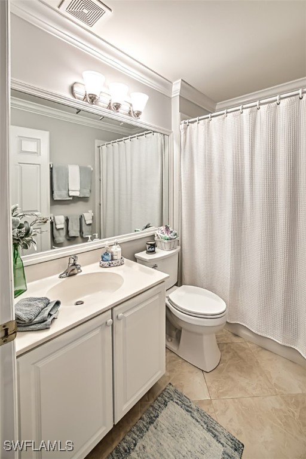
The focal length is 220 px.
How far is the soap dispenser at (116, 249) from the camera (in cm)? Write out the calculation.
Endpoints: (115, 241), (117, 260)
Real size ~ 14.0 cm
Apparent size = sqrt((117 - 115)**2 + (260 - 241)**2) = 19 px
Depth = focal length * real size / apparent size = 220 * 14.0 / 19 = 162.1 cm
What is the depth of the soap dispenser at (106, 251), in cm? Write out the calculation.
Endpoints: (106, 243), (106, 261)
Real size ~ 12.9 cm
Apparent size = 261 - 243 = 18 px
Depth = focal length * real size / apparent size = 220 * 12.9 / 18 = 157.7 cm
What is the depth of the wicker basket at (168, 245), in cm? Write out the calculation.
Endpoints: (156, 244), (178, 243)
Real size ~ 20.8 cm
Apparent size = sqrt((178 - 156)**2 + (244 - 243)**2) = 22 px
Depth = focal length * real size / apparent size = 220 * 20.8 / 22 = 208.0 cm
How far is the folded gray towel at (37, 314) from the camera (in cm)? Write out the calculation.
Endpoints: (14, 314), (58, 314)
Real size ~ 17.2 cm
Apparent size = 58 - 14 = 44 px
Depth = focal length * real size / apparent size = 220 * 17.2 / 44 = 86.0 cm
